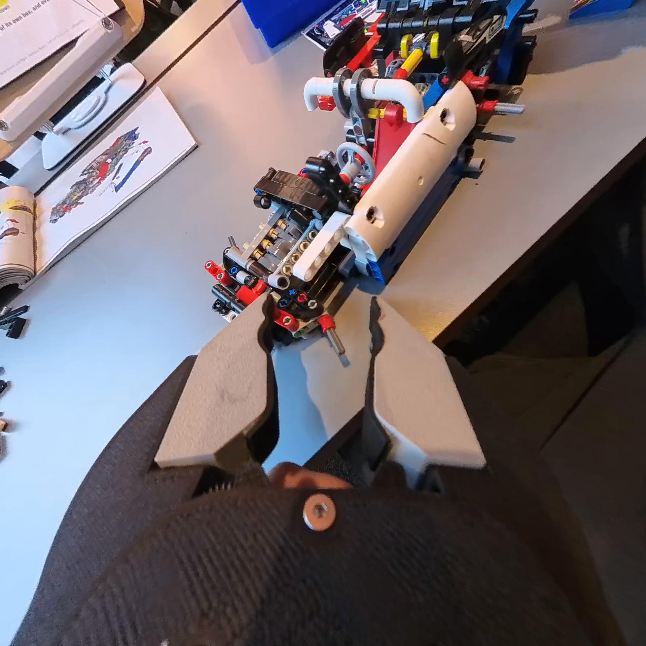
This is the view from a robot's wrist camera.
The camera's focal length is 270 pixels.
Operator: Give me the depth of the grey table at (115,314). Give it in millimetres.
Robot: 246mm
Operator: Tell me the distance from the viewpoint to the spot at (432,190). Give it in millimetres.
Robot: 152mm
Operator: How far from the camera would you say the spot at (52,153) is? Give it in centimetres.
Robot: 47cm
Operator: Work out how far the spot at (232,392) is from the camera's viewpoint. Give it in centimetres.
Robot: 8cm
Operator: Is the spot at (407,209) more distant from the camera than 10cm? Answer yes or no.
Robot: yes
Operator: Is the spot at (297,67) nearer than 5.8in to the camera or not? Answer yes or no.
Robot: no
